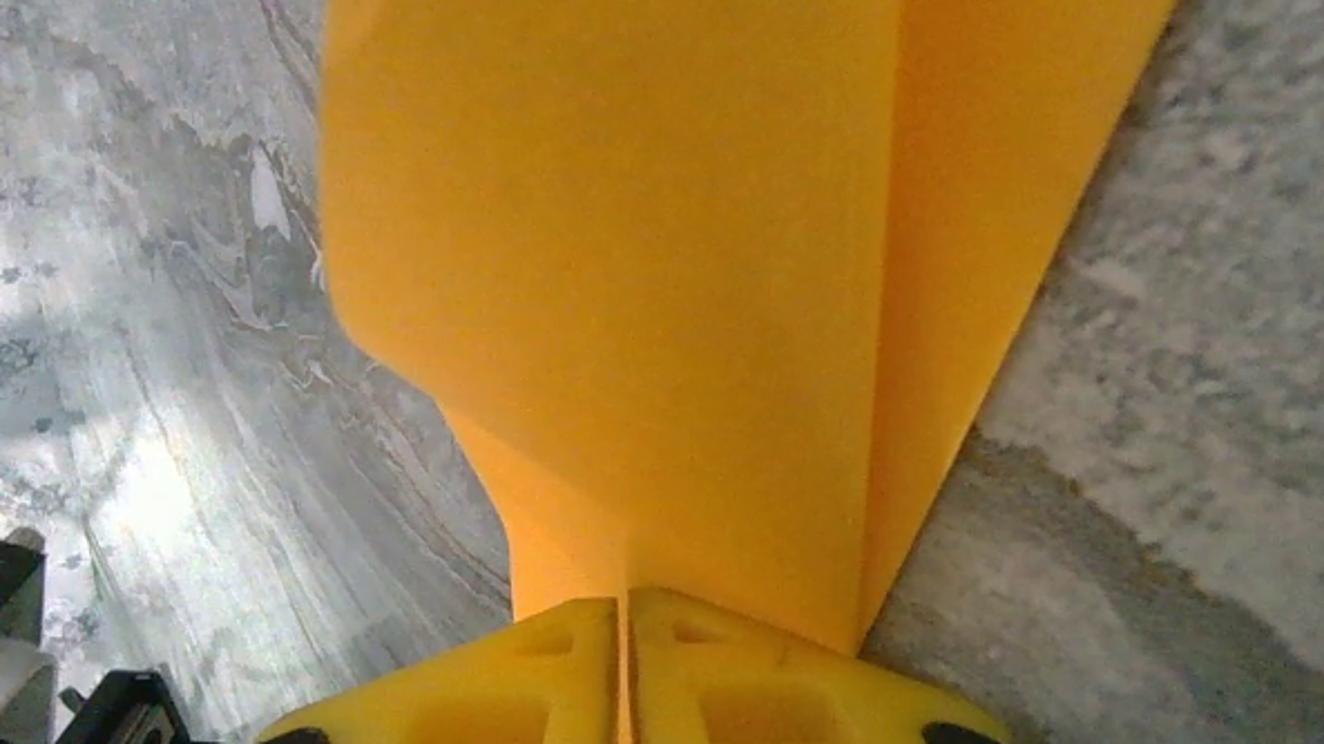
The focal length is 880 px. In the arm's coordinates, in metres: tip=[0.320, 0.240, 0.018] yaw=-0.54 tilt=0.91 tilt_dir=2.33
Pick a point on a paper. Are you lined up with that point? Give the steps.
Paper: pixel (639, 148)
Going straight down, the gripper lands at: (653, 623)
Error right in the image ≈ 0.002 m
Error up in the image ≈ 0.051 m
Image right, in the arm's axes = (cos(yaw), sin(yaw)) = (cos(-0.54), sin(-0.54)) = (0.858, -0.514)
Image up, in the arm's axes = (-sin(yaw), cos(yaw)) = (0.514, 0.858)
Move = error right × image right + error up × image up = 0.002 × (0.858, -0.514) + 0.051 × (0.514, 0.858) = (0.028, 0.043) m
Target = tip + move = (0.320, 0.240) + (0.028, 0.043) = (0.348, 0.283) m
Distance to move = √(0.028² + 0.043²) = 0.051 m
Lined up (within 0.02 m)? 0.051 ≥ 0.02, so no
